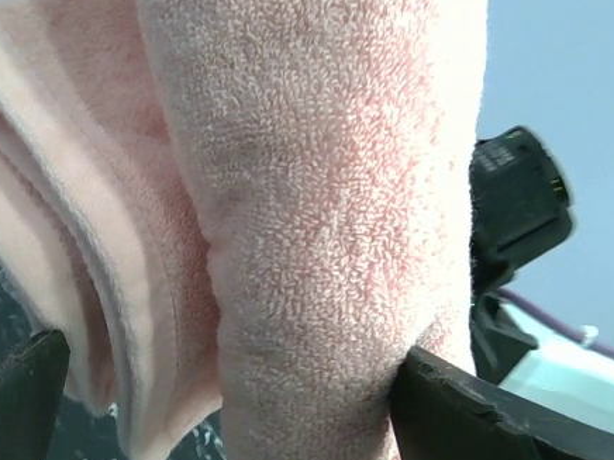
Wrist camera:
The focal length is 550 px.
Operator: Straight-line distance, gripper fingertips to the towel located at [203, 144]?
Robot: Roughly 5.9 centimetres.
